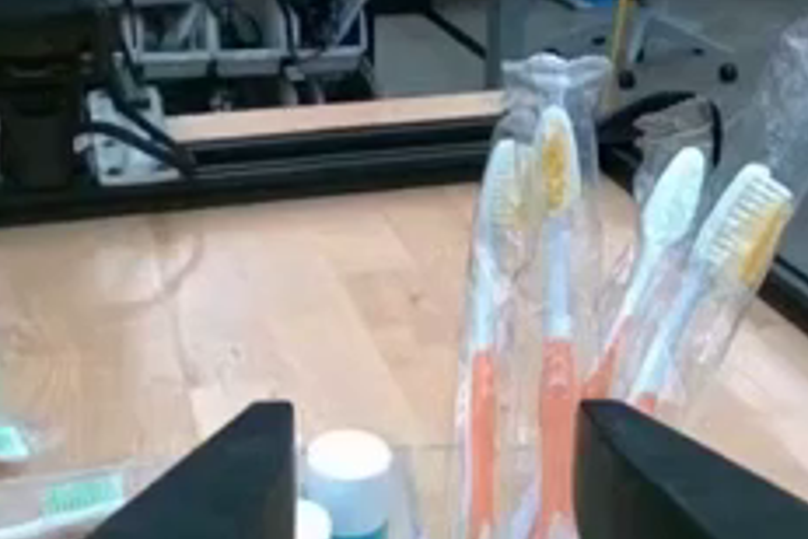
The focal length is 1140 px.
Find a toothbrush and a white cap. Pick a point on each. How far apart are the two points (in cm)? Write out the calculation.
Toothbrush: pixel (743, 232), depth ≈ 29.3 cm
White cap: pixel (344, 456), depth ≈ 30.5 cm
Difference across the image ≈ 11.9 cm
Depth difference = 30.5 - 29.3 = 1.2 cm
Total distance = √(difference across the image² + depth difference²) = √(11.9² + 1.2²) = 12.0 cm
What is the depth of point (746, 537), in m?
0.076
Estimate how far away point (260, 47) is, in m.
2.452
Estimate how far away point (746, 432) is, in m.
0.480
